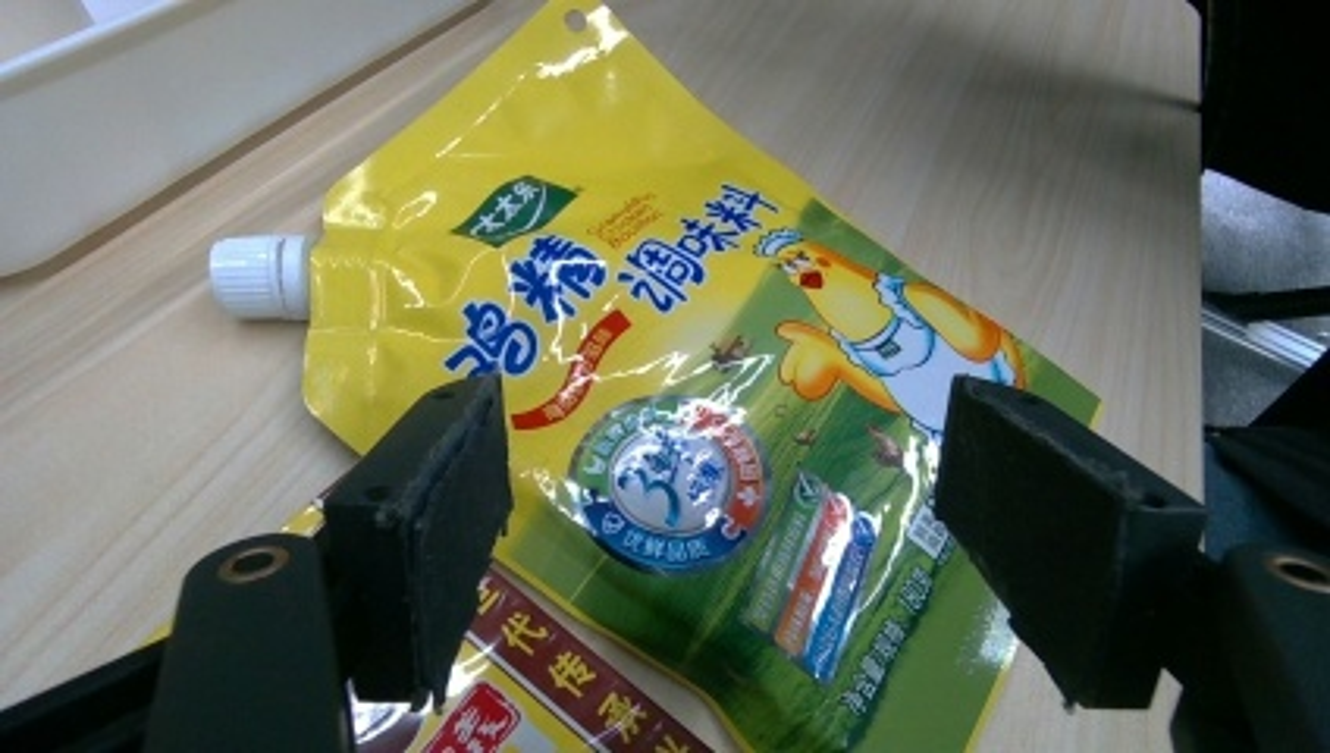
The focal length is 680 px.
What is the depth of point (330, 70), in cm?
21.0
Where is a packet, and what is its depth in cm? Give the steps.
Pixel: (575, 246)
Opposite edges: (379, 149), (1011, 649)
Apparent span = √((1011 − 379)² + (649 − 149)²) = 806 px
Real span ≈ 20.2 cm
Distance = focal length × real span ÷ apparent span = 680 × 20.2 ÷ 806 = 17.0 cm
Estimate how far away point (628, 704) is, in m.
0.114
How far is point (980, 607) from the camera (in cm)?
14.2
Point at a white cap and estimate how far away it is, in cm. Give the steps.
Pixel: (261, 261)
Opposite edges: (211, 277), (305, 277)
Apparent span = 305 − 211 = 94 px
Real span ≈ 2.1 cm
Distance = focal length × real span ÷ apparent span = 680 × 2.1 ÷ 94 = 15.2 cm
